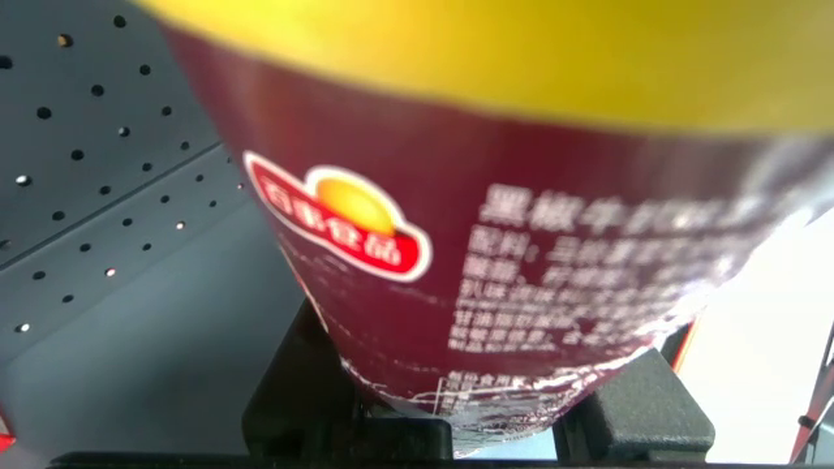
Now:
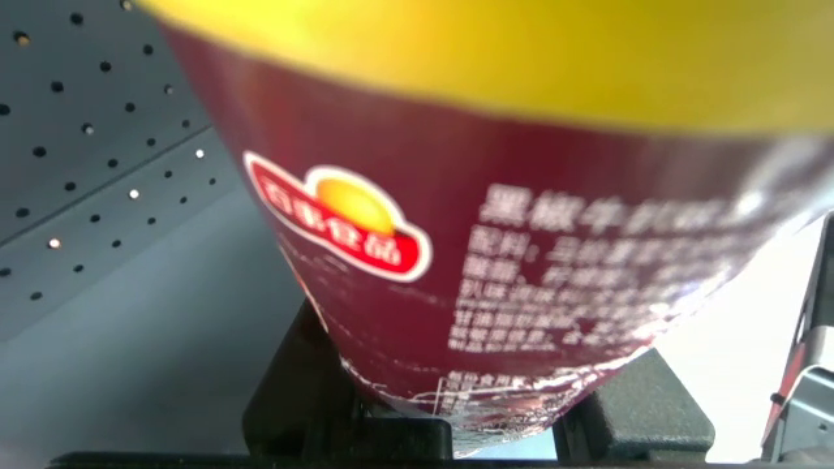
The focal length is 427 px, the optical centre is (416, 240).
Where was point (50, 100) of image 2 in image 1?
[89, 105]
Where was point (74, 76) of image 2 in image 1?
[114, 81]
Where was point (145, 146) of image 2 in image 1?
[179, 150]
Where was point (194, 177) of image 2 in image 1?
[224, 181]
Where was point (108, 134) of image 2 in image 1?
[144, 138]
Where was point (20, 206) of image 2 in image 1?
[56, 209]
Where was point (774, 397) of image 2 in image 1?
[802, 420]
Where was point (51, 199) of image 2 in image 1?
[86, 203]
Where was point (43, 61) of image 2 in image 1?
[85, 66]
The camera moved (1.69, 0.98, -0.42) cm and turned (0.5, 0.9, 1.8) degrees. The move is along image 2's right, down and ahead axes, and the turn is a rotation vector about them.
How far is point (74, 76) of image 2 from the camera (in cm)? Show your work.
Match in image 1: (114, 81)
Lens distortion: small
Without the rotation = (114, 81) rotated by (-0.5, -0.9, -1.8) degrees = (100, 93)
Shift in x = 100 - 74 = 26 px
Pixels from centre = 100 - 416 = -316 px
Depth = (focal length * move right - pixels from centre * move ahead) / shift = (427 * 1.69 - (-316) * (-0.42)) / 26 = (721.63 - 132.72) / 26 = 588.91 / 26 = 22.7 cm
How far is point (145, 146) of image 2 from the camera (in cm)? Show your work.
Match in image 1: (179, 150)
Lens distortion: small
Without the rotation = (179, 150) rotated by (-0.5, -0.9, -1.8) degrees = (168, 161)
Shift in x = 168 - 145 = 23 px
Pixels from centre = 168 - 416 = -248 px
Depth = (focal length * move right - pixels from centre * move ahead) / shift = (427 * 1.69 - (-248) * (-0.42)) / 23 = (721.63 - 104.16) / 23 = 617.47 / 23 = 26.8 cm
